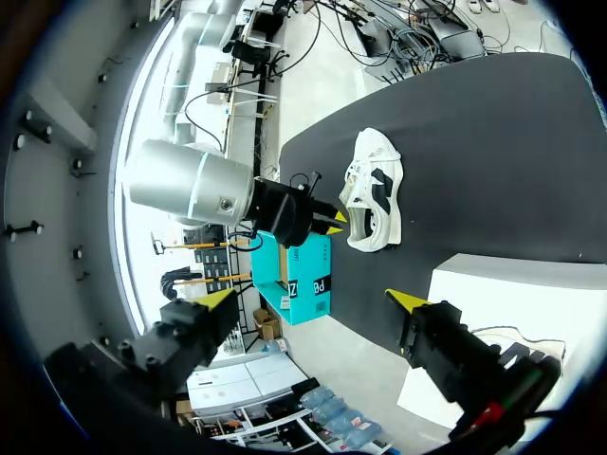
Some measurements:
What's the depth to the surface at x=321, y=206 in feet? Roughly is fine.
1 ft.
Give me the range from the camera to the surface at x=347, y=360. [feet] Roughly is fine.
6 ft.
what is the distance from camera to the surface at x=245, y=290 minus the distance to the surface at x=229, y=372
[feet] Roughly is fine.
3 ft.
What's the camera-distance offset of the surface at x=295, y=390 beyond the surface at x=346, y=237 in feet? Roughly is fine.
5 ft.
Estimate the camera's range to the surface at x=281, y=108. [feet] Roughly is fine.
9 ft.
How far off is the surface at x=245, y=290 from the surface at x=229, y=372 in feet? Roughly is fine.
5 ft.
